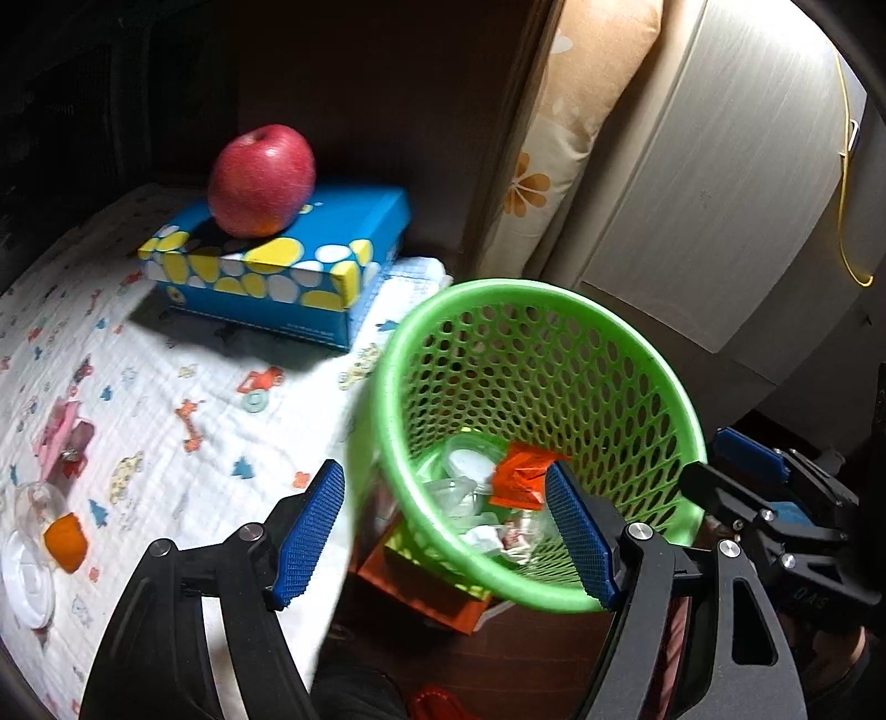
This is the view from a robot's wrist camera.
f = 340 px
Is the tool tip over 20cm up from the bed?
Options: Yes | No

No

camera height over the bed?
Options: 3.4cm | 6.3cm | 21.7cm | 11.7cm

21.7cm

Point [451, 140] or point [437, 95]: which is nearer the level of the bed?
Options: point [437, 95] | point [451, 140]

point [451, 140]

